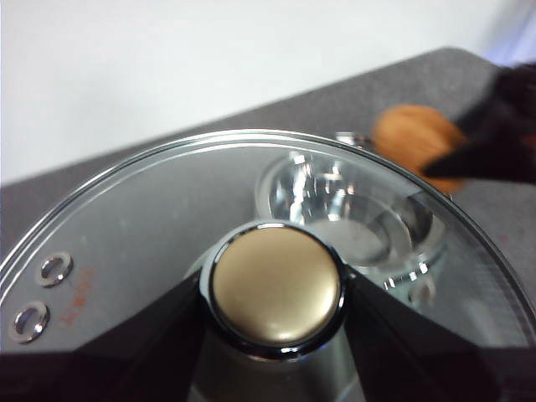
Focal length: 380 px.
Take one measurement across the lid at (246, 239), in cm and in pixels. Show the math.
Real size: about 21.3 cm
Edge pixels: (19, 243), (484, 236)
Size in pixels = sqrt((484 - 19)^2 + (243 - 236)^2) = 465 px
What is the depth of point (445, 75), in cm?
95.1
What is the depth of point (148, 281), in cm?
18.1
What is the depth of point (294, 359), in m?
0.10
